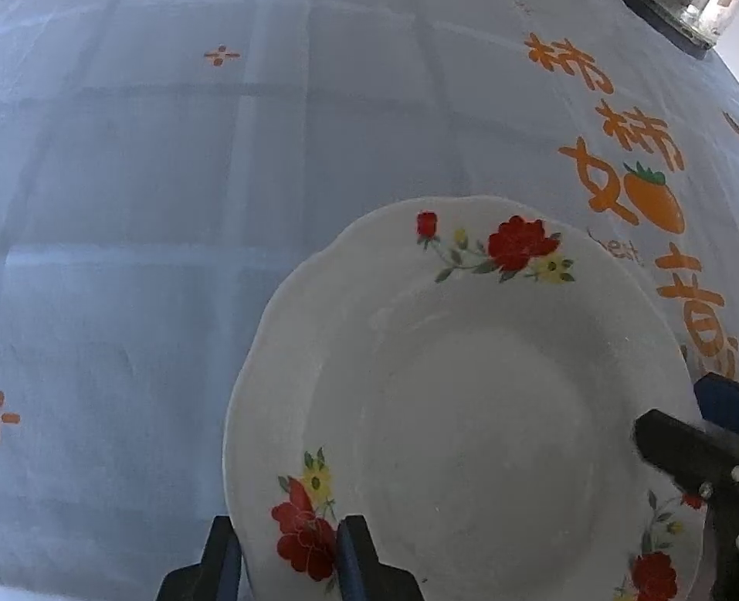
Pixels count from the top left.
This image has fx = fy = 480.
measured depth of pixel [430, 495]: 5.6 in
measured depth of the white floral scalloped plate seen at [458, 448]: 5.9 in
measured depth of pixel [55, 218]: 7.0 in
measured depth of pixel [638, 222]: 10.1 in
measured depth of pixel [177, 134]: 8.2 in
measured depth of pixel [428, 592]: 5.0 in
